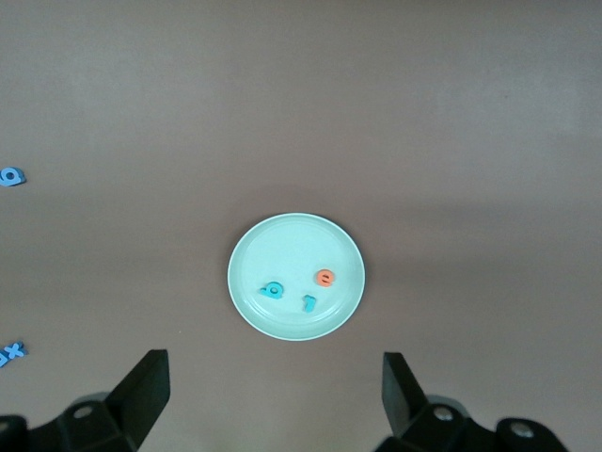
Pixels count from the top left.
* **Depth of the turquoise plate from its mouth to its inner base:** 1.8 cm
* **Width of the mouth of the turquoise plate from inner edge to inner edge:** 18.7 cm
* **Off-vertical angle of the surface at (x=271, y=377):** 90°
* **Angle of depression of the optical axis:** 76°
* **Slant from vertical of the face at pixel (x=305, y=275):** 89°
